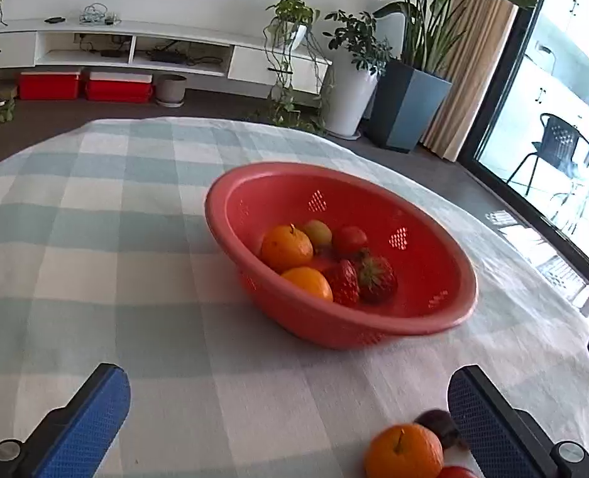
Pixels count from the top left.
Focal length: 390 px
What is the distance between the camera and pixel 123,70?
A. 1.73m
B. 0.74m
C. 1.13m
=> A
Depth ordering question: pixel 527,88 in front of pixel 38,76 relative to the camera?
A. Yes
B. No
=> B
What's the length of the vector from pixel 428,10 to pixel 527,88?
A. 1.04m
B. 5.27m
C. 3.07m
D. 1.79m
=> A
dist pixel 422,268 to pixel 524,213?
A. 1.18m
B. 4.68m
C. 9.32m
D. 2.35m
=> D
